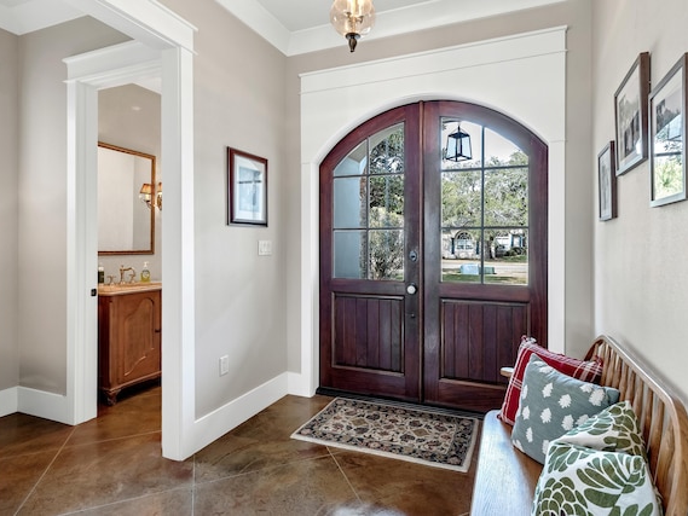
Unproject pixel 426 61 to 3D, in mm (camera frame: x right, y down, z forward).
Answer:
(567, -1361, 3081)

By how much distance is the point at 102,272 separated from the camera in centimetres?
373

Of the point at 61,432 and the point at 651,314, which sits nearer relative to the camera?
the point at 651,314

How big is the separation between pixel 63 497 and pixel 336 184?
2545mm

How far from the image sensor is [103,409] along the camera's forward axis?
3.21 metres

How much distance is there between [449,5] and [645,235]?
220 cm

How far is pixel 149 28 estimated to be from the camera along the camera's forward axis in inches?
87.5

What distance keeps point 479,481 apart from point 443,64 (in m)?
2.58

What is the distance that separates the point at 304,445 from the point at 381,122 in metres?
2.29

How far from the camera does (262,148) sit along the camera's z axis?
321cm

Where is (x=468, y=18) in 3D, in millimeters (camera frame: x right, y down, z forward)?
(825, -1588, 2965)

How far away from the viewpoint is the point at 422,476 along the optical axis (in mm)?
2291

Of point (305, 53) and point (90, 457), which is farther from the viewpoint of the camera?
point (305, 53)

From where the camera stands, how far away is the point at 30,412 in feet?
10.1

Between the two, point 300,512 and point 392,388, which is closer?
point 300,512

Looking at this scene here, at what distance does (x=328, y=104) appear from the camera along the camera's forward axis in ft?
11.1

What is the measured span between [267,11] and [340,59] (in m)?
0.61

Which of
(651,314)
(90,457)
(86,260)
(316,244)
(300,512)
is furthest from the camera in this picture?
(316,244)

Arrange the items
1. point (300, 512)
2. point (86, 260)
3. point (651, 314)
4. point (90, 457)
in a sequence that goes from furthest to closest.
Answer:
point (86, 260) > point (90, 457) > point (300, 512) > point (651, 314)

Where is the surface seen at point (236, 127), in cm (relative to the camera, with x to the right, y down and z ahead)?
(-71, -86, 292)

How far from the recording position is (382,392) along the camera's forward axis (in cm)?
337

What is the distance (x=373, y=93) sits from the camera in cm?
323

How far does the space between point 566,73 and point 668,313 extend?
2.01m
